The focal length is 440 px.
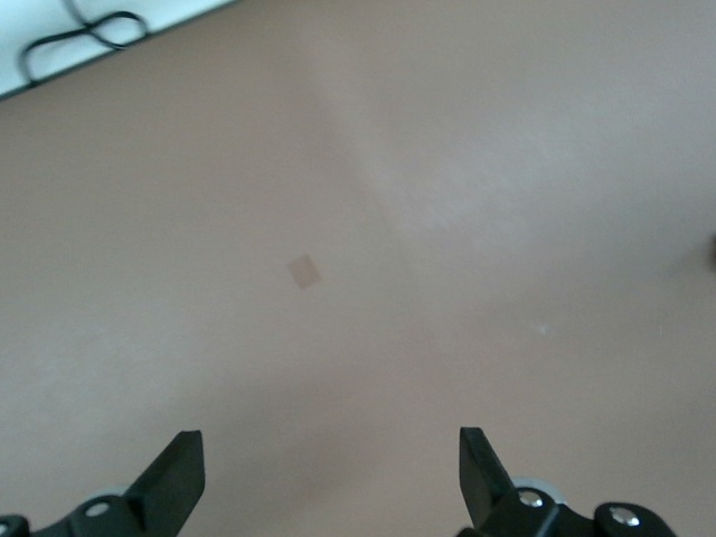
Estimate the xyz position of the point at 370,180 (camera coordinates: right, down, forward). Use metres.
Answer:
(0.009, -0.093, 0.434)

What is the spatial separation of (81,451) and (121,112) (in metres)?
0.338

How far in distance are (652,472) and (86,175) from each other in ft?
2.096

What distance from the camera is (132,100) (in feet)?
1.418

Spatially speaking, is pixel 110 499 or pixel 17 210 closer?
pixel 110 499

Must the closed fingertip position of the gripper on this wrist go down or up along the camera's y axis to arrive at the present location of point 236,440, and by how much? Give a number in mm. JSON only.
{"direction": "down", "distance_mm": 102}

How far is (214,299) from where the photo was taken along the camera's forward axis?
1.405ft

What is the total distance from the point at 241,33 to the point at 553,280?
1.319 feet

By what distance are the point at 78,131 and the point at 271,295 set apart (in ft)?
0.834

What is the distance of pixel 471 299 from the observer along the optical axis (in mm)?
432

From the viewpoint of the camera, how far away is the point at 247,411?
426 mm

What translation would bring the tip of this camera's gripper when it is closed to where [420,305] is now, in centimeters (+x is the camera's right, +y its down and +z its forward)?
(6.9, -3.0, 26.7)

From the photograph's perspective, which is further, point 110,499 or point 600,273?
point 600,273

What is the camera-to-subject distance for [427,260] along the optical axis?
433mm

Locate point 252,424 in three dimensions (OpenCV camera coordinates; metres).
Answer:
(-0.107, 0.149, 0.425)

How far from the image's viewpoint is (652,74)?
1.448 ft

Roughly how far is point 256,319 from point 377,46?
0.301 m

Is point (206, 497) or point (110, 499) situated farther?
point (206, 497)

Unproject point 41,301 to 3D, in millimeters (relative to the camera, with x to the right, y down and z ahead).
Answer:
(-316, 28, 425)

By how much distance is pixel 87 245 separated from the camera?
0.427m

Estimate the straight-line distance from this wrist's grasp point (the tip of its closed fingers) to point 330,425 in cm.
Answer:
27.7

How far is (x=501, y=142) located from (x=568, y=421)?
287mm

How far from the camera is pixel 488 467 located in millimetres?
120

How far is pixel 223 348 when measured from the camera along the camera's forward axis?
1.401 feet

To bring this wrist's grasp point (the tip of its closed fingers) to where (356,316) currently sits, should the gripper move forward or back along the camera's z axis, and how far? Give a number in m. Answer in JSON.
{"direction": "forward", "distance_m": 0.266}
